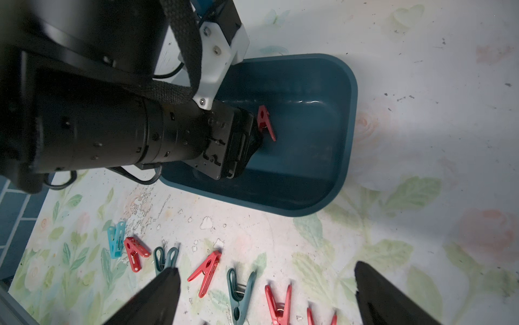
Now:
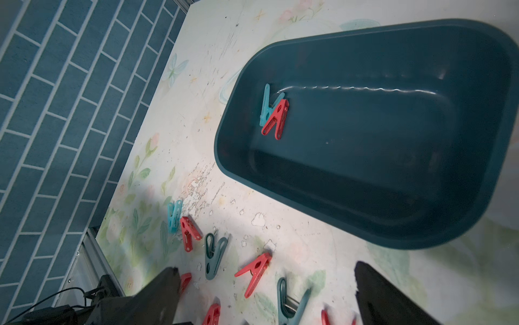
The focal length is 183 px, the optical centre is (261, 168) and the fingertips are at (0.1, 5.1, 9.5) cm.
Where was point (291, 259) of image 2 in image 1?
[238, 251]
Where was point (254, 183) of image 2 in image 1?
[200, 190]
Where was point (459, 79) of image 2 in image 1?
[334, 93]
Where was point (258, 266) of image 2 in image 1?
[208, 265]
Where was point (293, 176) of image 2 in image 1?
[233, 179]
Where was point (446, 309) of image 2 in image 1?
[346, 256]
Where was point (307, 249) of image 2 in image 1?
[250, 238]
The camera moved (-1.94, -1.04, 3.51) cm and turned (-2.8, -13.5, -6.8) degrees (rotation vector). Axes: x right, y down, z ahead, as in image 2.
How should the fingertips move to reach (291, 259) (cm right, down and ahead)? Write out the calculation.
Same point in image 1: (238, 251)
Lens distortion: small
Corrected for the turn = (238, 251) rotated by (2.8, 13.5, 6.8) degrees = (272, 239)
Shift in y = 239 - 259 = -20 px
Pixels from centre = 239 - 168 = 71 px
Depth = (focal length * move down - pixels from centre * move ahead) / shift = (183 * (-1.04) - 71 * 3.51) / (-20) = (-190.32 - 249.21) / (-20) = -439.53 / (-20) = 22.0 cm
Right of the camera ≈ 3.6 cm
Down from the camera ≈ 10.2 cm
Offset = (right, down, depth) - fingertips = (3.6, 10.2, 22.0) - (0.1, 5.1, 9.5) = (3.5, 5.1, 12.5) cm
Would closing now pinch that exact spot? no
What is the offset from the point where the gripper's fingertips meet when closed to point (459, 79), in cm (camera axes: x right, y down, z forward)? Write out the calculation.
Same point in image 1: (334, 93)
Lens distortion: small
Corrected for the turn = (334, 93) rotated by (2.8, 13.5, 6.8) degrees = (404, 84)
Shift in x = 404 - 459 = -55 px
Pixels from centre = 404 - 261 = 143 px
Depth = (focal length * move right - pixels from centre * move ahead) / shift = (183 * (-1.94) - 143 * 3.51) / (-55) = (-355.02 - 501.93) / (-55) = -856.95 / (-55) = 15.6 cm
Right of the camera ≈ 17.0 cm
Down from the camera ≈ -7.1 cm
Offset = (right, down, depth) - fingertips = (17.0, -7.1, 15.6) - (0.1, 5.1, 9.5) = (16.9, -12.2, 6.1) cm
Would closing now pinch that exact spot? no
